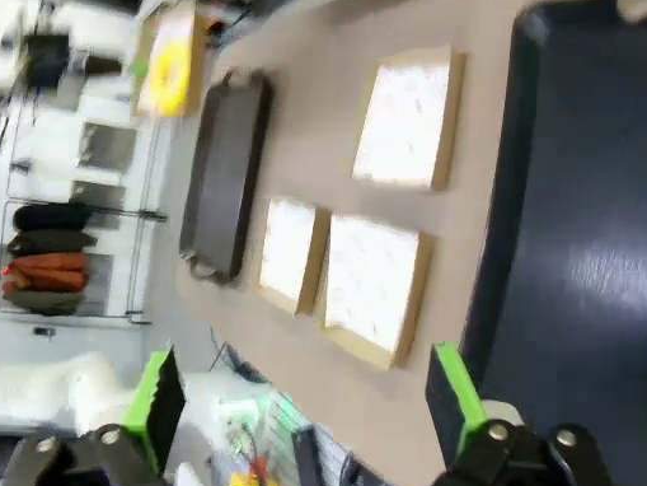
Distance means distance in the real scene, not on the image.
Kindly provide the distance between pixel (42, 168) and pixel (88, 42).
46.2 inches
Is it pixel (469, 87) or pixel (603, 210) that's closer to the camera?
pixel (603, 210)
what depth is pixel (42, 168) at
132.0 inches
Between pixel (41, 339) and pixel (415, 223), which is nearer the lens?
pixel (415, 223)
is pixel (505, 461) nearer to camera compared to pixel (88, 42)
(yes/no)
yes
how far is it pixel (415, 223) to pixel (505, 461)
15.9 inches
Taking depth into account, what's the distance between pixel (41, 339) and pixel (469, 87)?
164.6 inches
